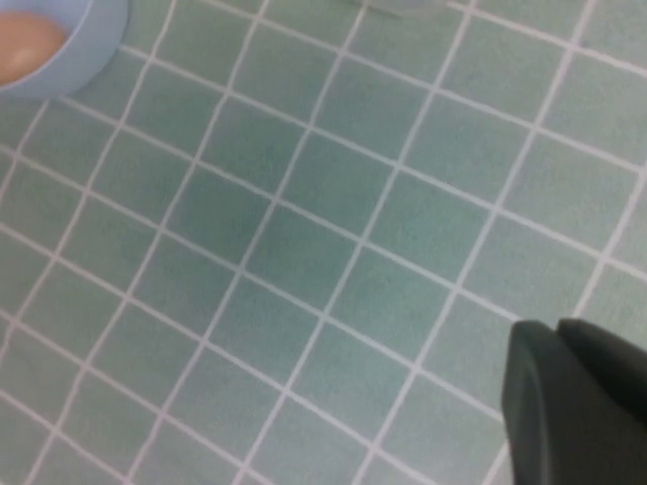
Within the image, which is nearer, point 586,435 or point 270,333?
point 586,435

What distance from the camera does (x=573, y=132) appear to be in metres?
0.271

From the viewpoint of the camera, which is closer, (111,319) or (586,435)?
(586,435)

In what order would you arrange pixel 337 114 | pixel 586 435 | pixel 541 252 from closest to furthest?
pixel 586 435 → pixel 541 252 → pixel 337 114

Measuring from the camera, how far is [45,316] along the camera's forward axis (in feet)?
1.093

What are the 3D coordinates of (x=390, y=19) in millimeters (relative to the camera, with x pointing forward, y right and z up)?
(300, 37, 112)

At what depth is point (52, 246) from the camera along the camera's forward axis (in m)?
0.337

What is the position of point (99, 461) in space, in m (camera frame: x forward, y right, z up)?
(0.315, -0.110, -0.109)

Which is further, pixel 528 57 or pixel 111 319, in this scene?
pixel 111 319

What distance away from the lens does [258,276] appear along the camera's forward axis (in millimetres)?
303

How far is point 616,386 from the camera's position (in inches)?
3.40

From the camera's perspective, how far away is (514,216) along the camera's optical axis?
274 millimetres

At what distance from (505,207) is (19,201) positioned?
26.2cm

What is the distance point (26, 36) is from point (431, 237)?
0.231 m

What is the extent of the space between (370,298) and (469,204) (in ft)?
0.207

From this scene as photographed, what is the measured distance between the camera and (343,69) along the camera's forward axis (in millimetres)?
304

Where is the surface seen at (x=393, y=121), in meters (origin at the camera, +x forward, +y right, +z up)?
(0.294, 0.038, 0.062)

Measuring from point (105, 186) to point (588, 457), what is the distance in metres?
0.309

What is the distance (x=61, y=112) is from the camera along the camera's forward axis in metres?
0.345

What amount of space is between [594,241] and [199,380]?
0.640 feet

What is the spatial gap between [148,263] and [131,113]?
0.083 metres

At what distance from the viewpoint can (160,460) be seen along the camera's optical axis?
30.6 cm

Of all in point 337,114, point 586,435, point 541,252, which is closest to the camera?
point 586,435
